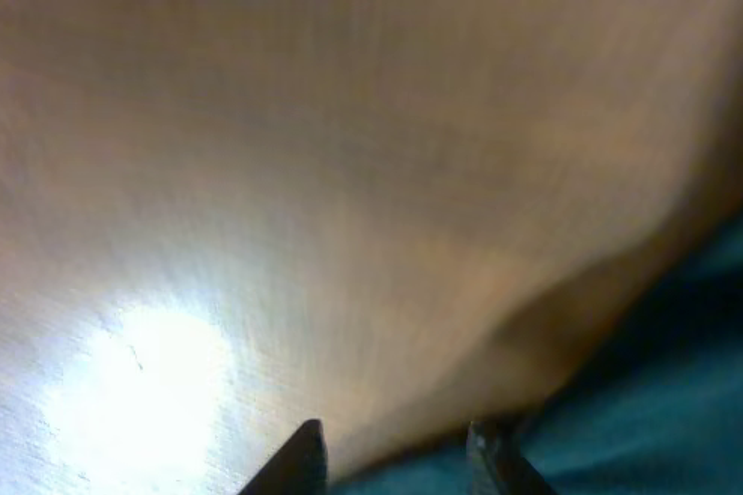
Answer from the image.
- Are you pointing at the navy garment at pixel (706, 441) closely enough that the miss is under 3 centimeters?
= Nope
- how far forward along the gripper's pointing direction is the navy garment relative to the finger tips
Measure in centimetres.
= 1.5
